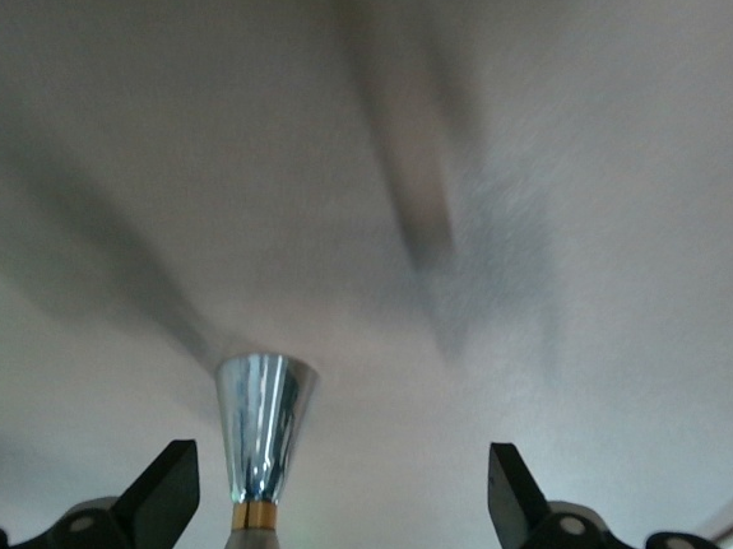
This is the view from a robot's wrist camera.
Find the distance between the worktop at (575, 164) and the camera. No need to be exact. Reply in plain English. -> Close to 0.12 m.
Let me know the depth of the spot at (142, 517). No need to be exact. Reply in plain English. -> Depth: 0.12 m.
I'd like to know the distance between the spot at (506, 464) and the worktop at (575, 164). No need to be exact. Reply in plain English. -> Straight line: 0.08 m.
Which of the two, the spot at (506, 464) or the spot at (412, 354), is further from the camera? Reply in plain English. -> It would be the spot at (412, 354).
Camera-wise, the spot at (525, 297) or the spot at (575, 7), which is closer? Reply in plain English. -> The spot at (575, 7), by the look of it.
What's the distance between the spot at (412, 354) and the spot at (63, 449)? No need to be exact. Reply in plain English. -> 0.19 m
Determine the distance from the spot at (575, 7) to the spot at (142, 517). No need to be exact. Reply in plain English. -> Roughly 0.14 m.
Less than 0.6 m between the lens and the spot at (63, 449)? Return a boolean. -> true
